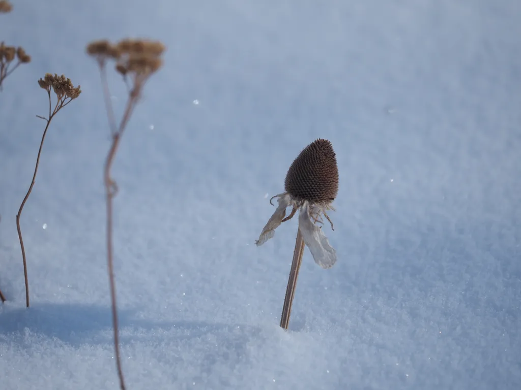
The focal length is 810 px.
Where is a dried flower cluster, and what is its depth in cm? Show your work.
Location: (129, 56)
Endpoints: (87, 50), (162, 61)
Size in pixels = √((162 − 87)² + (61 − 50)²) = 76 px
Actual size ≈ 2.7 cm
Distance from the camera = focal length × actual size / size in pixels = 810 × 2.7 / 76 = 28.8 cm
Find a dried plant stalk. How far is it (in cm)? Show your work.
Location: (62, 100)
Endpoints: (26, 306), (62, 75)
Size in pixels = √((62 − 26)² + (306 − 75)²) = 234 px
Actual size ≈ 11.6 cm
Distance from the camera = focal length × actual size / size in pixels = 810 × 11.6 / 234 = 40.2 cm
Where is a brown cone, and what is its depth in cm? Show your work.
Location: (314, 173)
Endpoints: (306, 199), (324, 139)
Size in pixels = √((324 − 306)² + (199 − 139)²) = 63 px
Actual size ≈ 3.2 cm
Distance from the camera = focal length × actual size / size in pixels = 810 × 3.2 / 63 = 41.1 cm
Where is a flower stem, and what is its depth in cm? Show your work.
Location: (293, 281)
Endpoints: (283, 328), (299, 229)
Size in pixels = √((299 − 283)² + (328 − 229)²) = 100 px
Actual size ≈ 5.1 cm
Distance from the camera = focal length × actual size / size in pixels = 810 × 5.1 / 100 = 41.3 cm
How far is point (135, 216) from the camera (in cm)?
53.1
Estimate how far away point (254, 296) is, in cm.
45.2
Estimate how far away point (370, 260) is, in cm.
47.5
